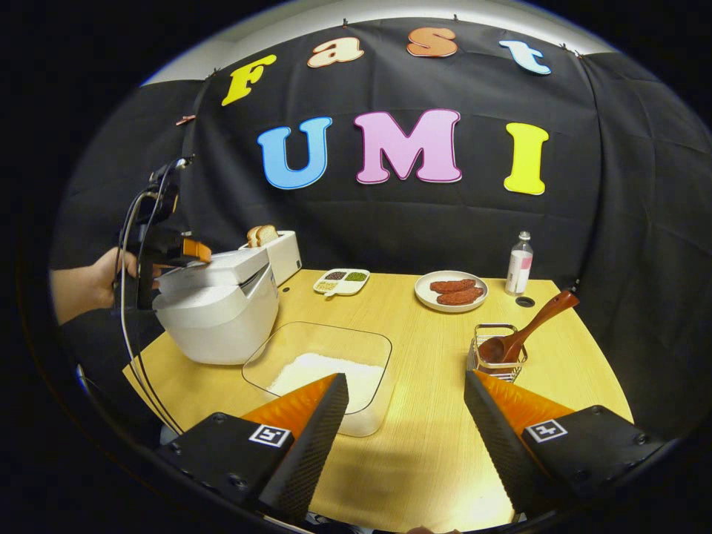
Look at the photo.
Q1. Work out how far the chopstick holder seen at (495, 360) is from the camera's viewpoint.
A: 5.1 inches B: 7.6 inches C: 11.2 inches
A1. C

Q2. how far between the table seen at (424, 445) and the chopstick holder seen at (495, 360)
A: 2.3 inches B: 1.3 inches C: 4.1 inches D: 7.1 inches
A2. D

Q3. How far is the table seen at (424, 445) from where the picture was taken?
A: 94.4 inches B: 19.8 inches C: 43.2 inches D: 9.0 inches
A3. D

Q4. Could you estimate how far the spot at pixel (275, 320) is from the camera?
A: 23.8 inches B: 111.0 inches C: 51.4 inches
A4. A

